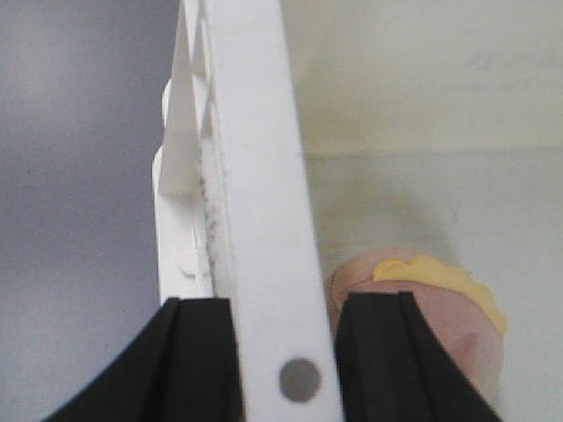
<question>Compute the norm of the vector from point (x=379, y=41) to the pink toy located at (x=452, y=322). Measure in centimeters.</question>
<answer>~13.1 cm</answer>
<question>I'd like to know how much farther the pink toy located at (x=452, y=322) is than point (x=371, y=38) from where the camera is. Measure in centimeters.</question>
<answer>~3.9 cm</answer>
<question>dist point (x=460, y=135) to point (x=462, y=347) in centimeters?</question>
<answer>~12.7 cm</answer>
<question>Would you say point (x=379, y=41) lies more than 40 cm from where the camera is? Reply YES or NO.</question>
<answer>NO</answer>
